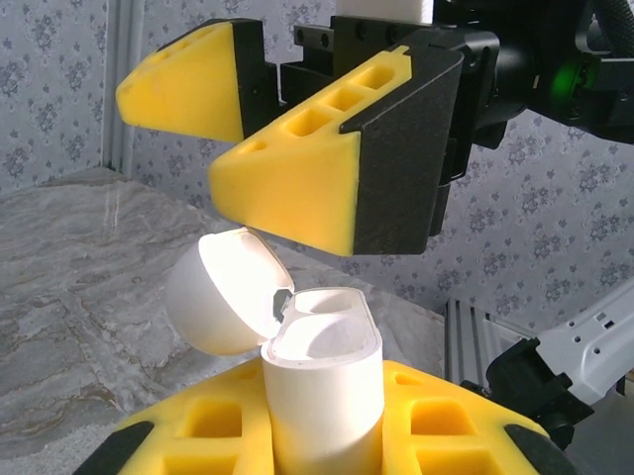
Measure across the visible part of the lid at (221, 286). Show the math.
Actual size: about 2.0 cm
Edges: (191, 247), (264, 341)
Size in the image = sqrt((264 - 191)^2 + (341 - 247)^2) = 119 px
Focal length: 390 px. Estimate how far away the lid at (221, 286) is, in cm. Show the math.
Depth = focal length * actual size / size in the image = 390 * 2.0 / 119 = 6.6 cm
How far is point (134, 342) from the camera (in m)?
0.436
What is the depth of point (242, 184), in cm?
9.7
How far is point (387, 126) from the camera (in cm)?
9.2
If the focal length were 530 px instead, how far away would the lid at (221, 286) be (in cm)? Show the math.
Depth = focal length * actual size / size in the image = 530 * 2.0 / 119 = 8.9 cm
